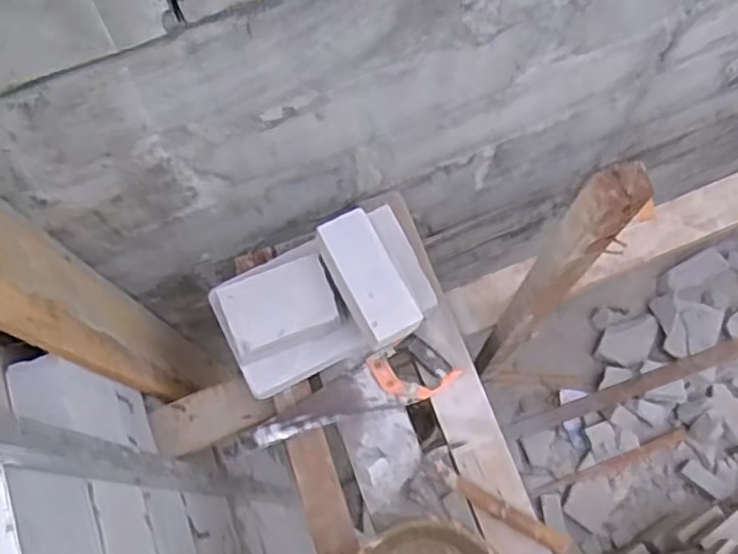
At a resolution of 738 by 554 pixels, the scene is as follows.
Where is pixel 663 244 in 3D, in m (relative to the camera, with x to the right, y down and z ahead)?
(0.561, -0.062, 1.341)

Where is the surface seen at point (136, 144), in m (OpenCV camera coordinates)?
(-0.298, -0.171, 0.905)

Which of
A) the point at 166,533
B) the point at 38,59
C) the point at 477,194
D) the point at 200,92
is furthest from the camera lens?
the point at 477,194

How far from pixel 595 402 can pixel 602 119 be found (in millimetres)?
1503

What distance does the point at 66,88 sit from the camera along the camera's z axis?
76.3 centimetres

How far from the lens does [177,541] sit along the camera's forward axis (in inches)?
44.89

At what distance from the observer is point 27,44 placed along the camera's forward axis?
0.68 m

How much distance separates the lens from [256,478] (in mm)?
2014

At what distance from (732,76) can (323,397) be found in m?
1.18

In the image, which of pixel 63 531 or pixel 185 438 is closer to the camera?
pixel 63 531

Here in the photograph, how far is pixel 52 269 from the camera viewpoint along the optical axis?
95.9 cm

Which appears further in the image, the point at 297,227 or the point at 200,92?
the point at 297,227

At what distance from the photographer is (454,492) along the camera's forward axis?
1.18 meters

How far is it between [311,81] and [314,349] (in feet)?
1.42

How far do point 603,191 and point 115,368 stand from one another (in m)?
0.75

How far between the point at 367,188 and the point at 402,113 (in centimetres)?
22.4

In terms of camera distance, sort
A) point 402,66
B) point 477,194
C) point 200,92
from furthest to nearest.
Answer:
point 477,194 → point 402,66 → point 200,92

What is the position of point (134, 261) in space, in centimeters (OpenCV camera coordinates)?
(-40.4, -2.6, 121.4)

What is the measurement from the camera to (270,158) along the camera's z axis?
1065 millimetres

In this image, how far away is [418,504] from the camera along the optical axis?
3.796 feet

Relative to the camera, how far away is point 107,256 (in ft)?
3.73

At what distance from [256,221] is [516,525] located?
68.0cm

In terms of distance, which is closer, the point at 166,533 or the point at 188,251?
the point at 166,533
